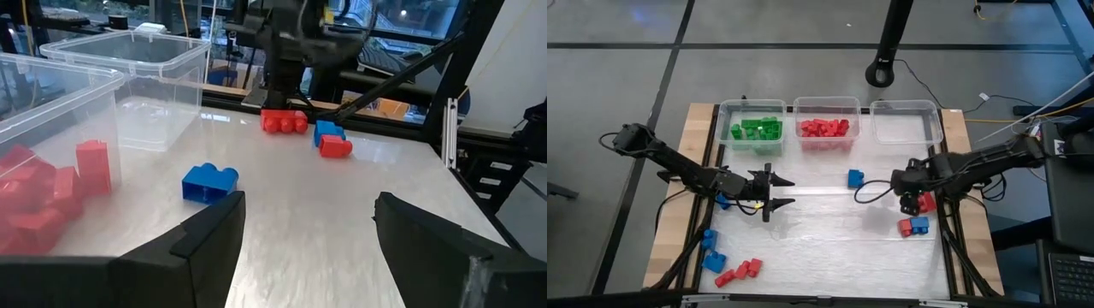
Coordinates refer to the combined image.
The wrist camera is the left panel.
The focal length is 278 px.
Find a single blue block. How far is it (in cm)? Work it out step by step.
Position in the image: (209, 181)
Opposite edges: (205, 203), (213, 164)
Apparent size = sqrt((213 - 205)^2 + (203 - 164)^2) = 40 px
True size: about 5.6 cm
Distance = focal length * true size / apparent size = 278 * 5.6 / 40 = 38.9 cm
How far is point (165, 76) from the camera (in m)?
0.397
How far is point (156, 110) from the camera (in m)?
0.424
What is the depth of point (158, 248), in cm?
6.3
